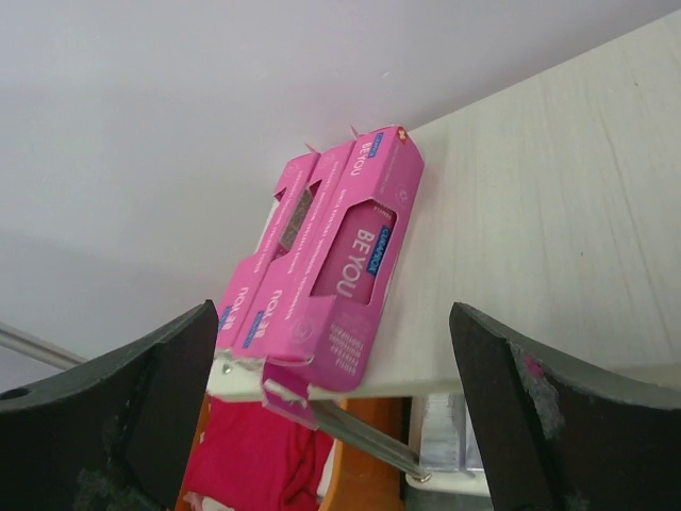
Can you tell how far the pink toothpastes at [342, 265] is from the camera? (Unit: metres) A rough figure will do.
About 0.22 metres.
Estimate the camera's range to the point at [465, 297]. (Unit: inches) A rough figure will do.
About 8 inches.
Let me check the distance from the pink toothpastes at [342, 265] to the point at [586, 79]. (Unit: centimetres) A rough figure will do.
About 17 centimetres.
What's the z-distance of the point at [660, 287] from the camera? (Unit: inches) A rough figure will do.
About 6 inches.
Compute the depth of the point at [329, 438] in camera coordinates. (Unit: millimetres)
About 497 millimetres.
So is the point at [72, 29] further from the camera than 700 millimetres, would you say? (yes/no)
No.
